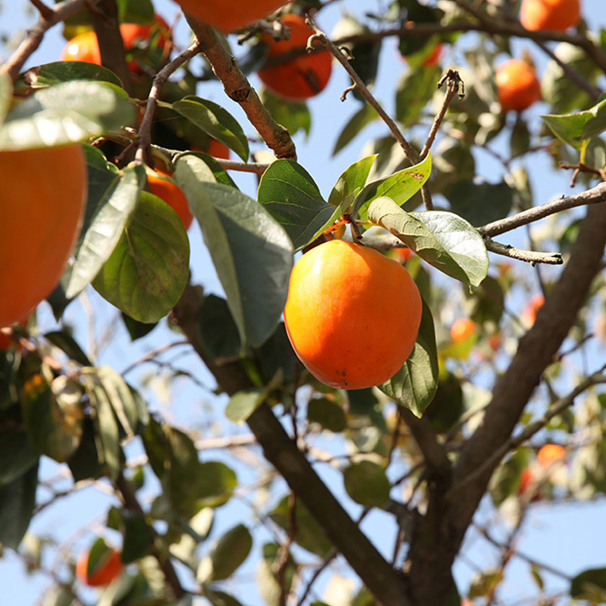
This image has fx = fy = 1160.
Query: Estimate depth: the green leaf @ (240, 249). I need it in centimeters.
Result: 52 cm
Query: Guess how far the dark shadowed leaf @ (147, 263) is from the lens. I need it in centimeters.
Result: 61 cm
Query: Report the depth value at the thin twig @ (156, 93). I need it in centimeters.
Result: 61 cm
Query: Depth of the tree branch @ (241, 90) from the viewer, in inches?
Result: 24 in
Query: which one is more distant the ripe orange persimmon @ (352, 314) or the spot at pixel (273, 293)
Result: The ripe orange persimmon @ (352, 314)
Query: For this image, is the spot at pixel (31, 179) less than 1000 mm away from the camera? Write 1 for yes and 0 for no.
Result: 1
